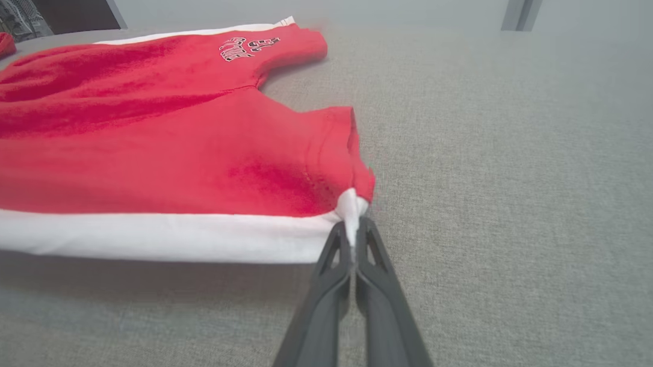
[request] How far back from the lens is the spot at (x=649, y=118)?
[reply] about 7.9 in
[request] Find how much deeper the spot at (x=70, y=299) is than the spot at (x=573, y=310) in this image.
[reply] about 1.5 in
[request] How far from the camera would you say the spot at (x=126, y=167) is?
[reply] about 7.6 in
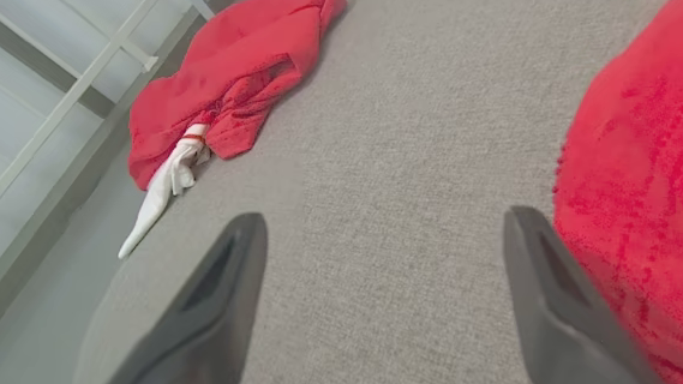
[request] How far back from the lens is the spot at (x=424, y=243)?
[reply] about 9.1 in
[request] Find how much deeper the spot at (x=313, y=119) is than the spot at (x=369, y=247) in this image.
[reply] about 4.5 in
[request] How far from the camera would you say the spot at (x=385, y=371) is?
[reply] about 8.4 in
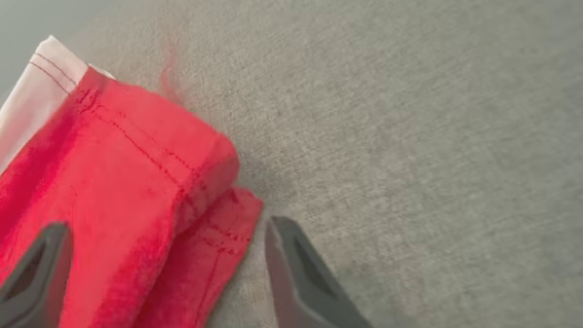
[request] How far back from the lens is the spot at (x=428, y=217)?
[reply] about 4.8 in
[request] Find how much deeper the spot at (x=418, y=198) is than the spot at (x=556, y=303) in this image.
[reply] about 0.9 in
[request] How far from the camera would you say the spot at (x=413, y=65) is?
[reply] about 5.8 in
